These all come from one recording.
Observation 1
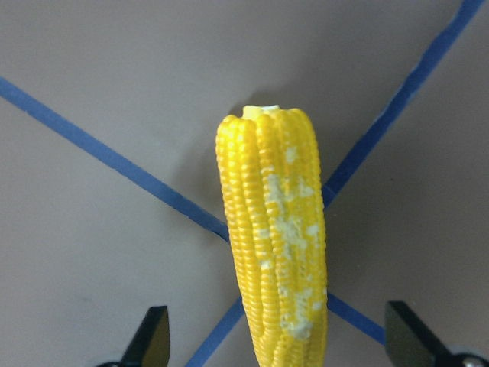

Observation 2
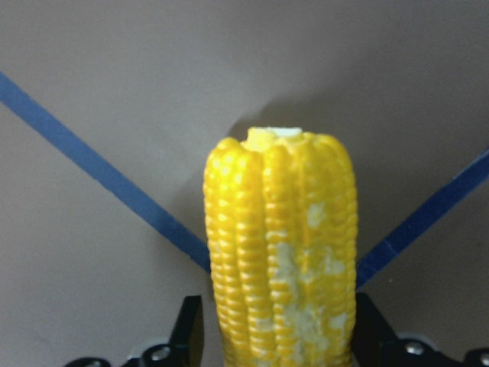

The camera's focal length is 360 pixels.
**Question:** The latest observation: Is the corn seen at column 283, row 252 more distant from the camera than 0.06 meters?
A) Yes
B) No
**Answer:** A)

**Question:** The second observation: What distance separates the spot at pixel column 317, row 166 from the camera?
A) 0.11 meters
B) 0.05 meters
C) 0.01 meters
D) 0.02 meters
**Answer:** A)

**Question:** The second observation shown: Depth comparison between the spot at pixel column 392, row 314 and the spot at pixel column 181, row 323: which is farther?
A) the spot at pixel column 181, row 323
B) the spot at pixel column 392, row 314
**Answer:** B)

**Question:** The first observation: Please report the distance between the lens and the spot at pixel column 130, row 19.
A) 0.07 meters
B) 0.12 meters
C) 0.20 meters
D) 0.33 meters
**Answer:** C)

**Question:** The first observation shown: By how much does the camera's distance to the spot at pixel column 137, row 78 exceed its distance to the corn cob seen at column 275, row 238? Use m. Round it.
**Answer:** 0.03 meters

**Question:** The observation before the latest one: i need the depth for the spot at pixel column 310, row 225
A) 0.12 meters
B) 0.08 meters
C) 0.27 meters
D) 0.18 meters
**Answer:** D)

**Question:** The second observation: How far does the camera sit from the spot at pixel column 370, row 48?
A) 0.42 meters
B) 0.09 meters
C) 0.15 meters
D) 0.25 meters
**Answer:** C)

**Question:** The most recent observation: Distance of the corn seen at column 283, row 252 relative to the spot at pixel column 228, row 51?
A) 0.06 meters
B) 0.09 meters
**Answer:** B)

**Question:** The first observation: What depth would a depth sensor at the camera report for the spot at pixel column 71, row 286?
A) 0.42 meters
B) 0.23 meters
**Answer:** B)

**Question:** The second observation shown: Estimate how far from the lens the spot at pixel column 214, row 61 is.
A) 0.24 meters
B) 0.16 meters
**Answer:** B)

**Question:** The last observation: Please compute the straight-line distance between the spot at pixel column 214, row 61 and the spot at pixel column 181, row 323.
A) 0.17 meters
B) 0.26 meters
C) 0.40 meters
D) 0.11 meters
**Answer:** D)

